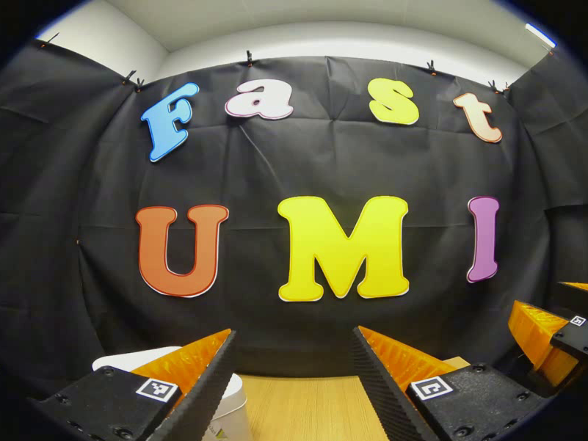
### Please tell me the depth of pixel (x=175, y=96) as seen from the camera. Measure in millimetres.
Approximately 719 millimetres.

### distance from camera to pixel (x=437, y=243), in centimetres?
Approximately 56.4 centimetres.

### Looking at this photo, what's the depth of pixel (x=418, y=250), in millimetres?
Approximately 572 millimetres.

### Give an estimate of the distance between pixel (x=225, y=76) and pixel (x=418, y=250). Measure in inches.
Approximately 38.0 inches.

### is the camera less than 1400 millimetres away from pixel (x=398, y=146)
Yes.

